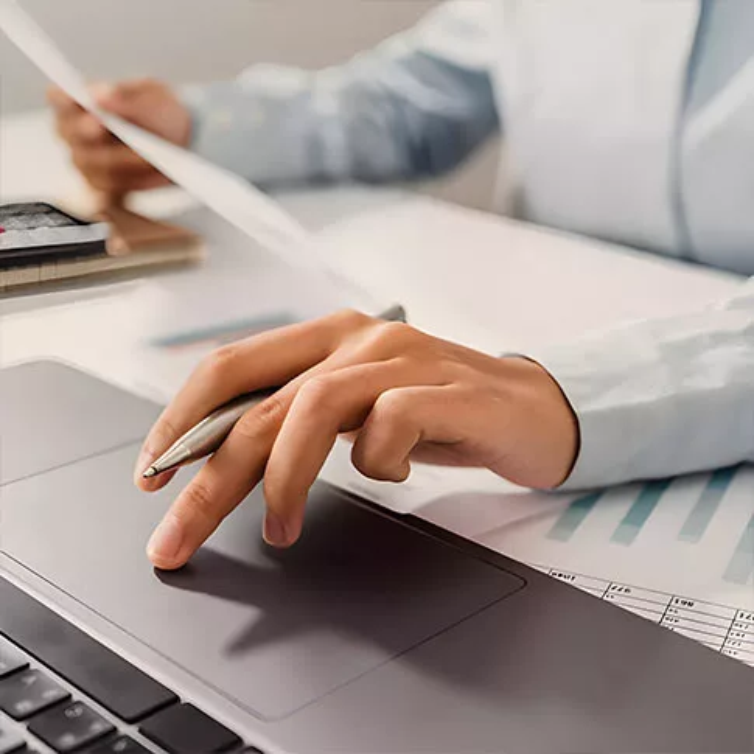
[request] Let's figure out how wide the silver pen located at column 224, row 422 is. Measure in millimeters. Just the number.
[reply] 11
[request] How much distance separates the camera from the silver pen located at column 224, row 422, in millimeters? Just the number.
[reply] 726
